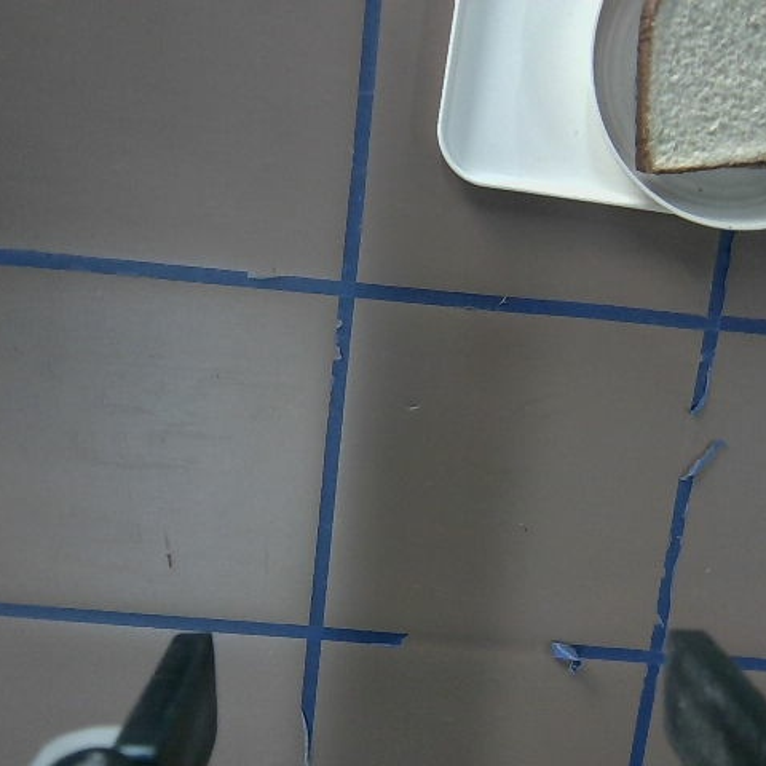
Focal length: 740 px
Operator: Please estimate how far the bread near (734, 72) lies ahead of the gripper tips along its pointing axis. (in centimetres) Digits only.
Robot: 28.8
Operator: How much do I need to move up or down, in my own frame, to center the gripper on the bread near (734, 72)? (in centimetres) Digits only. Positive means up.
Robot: 20.5
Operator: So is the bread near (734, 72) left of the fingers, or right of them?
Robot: right
